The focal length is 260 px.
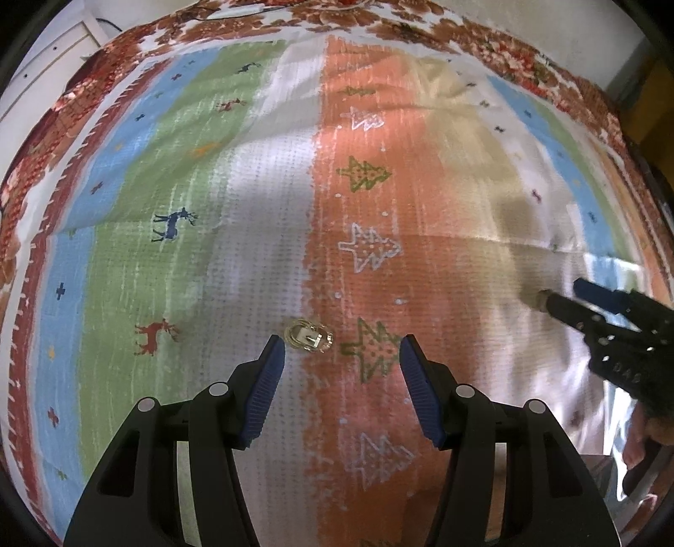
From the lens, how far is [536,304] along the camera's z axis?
16.9 cm

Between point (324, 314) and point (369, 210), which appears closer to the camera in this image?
point (324, 314)

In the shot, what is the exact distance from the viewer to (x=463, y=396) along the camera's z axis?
0.227 ft

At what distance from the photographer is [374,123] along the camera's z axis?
218mm

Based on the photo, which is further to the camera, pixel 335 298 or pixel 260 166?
pixel 260 166

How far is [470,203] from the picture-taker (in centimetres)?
19.6

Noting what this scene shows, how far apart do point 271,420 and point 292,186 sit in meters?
0.158

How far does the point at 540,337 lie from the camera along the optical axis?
6.29 inches

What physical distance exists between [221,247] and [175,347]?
0.072 meters

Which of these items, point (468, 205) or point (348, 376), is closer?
point (348, 376)

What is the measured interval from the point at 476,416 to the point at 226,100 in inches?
13.08

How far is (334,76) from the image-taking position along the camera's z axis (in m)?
0.248

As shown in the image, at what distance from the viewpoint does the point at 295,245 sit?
6.54 inches

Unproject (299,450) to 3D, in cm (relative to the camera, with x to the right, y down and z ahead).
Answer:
(-2.3, 9.5, 11.8)

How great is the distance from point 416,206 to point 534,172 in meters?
0.191

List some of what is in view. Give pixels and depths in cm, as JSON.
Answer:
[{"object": "green tree motif", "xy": [373, 349], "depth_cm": 14.7}, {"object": "striped blanket", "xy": [260, 236], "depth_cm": 16.5}]

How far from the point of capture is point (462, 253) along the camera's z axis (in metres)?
0.178

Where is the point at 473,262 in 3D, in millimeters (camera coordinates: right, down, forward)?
(99, -12, 176)
